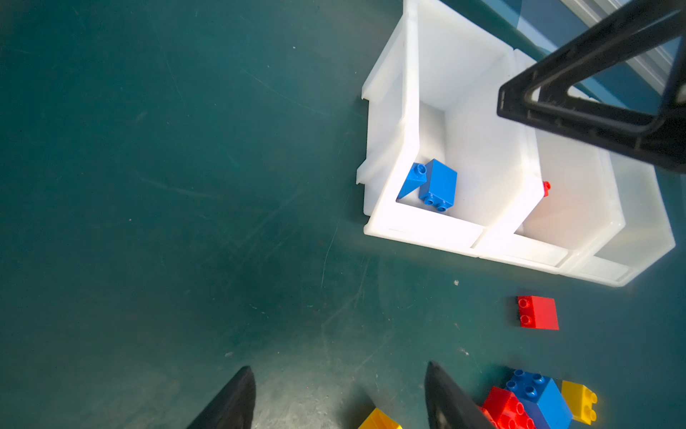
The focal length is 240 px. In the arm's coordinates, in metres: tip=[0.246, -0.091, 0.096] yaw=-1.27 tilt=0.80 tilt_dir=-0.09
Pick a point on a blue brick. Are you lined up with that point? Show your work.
Blue brick: pixel (534, 389)
Spot straight below the gripper: (292, 337)
Error right in the image ≈ 0.219 m
Error up in the image ≈ -0.051 m
Image right, in the arm's axes = (cos(yaw), sin(yaw)) = (cos(-1.27), sin(-1.27)) = (0.296, -0.955)
Image up, in the arm's axes = (-sin(yaw), cos(yaw)) = (0.955, 0.296)
Move = error right · image right + error up · image up = 0.219 · (0.296, -0.955) + (-0.051) · (0.955, 0.296) = (0.016, -0.224) m
Goal = tip + move = (0.246, -0.091) + (0.016, -0.224) = (0.262, -0.315) m
Distance to move = √(0.016² + (-0.224)²) = 0.225 m
Lined up (within 0.02 m)? 0.225 ≥ 0.02, so no
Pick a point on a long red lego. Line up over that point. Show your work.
Long red lego: pixel (537, 309)
Spot straight below the gripper: (292, 337)
Error right in the image ≈ 0.256 m
Error up in the image ≈ 0.014 m
Image right, in the arm's axes = (cos(yaw), sin(yaw)) = (cos(-1.27), sin(-1.27)) = (0.296, -0.955)
Image up, in the arm's axes = (-sin(yaw), cos(yaw)) = (0.955, 0.296)
Move = error right · image right + error up · image up = 0.256 · (0.296, -0.955) + 0.014 · (0.955, 0.296) = (0.089, -0.240) m
Goal = tip + move = (0.246, -0.091) + (0.089, -0.240) = (0.335, -0.331) m
Distance to move = √(0.089² + (-0.240)²) = 0.256 m
Lined up before the move (within 0.02 m)? 0.256 ≥ 0.02, so no
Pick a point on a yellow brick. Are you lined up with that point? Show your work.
Yellow brick: pixel (580, 398)
Spot straight below the gripper: (292, 337)
Error right in the image ≈ 0.300 m
Error up in the image ≈ -0.070 m
Image right, in the arm's axes = (cos(yaw), sin(yaw)) = (cos(-1.27), sin(-1.27)) = (0.296, -0.955)
Image up, in the arm's axes = (-sin(yaw), cos(yaw)) = (0.955, 0.296)
Move = error right · image right + error up · image up = 0.300 · (0.296, -0.955) + (-0.070) · (0.955, 0.296) = (0.022, -0.307) m
Goal = tip + move = (0.246, -0.091) + (0.022, -0.307) = (0.268, -0.398) m
Distance to move = √(0.022² + (-0.307)²) = 0.308 m
Lined up (within 0.02 m)? 0.308 ≥ 0.02, so no
